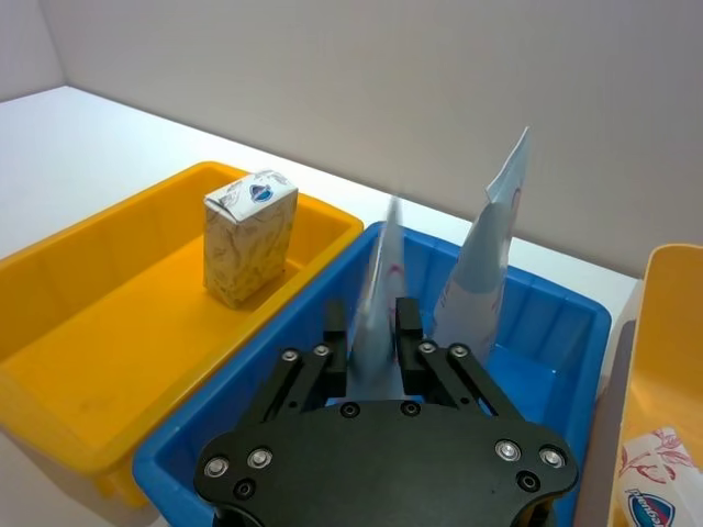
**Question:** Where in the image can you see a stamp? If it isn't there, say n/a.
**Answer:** n/a

**Question:** Is the pale-blue pouch at (376, 302) farther from the camera than the point at (145, 127), or is it the other way around? If it isn't there, say n/a.
**Answer:** the point at (145, 127)

